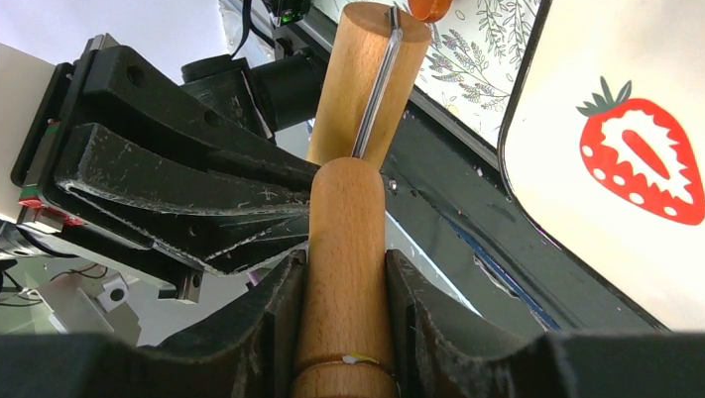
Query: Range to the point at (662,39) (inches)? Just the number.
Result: 6
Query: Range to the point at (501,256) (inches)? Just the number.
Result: 12
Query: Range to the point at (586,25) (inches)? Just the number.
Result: 7
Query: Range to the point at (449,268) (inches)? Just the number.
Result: 14
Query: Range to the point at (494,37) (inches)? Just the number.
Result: 9
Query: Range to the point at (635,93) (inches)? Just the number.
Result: 7
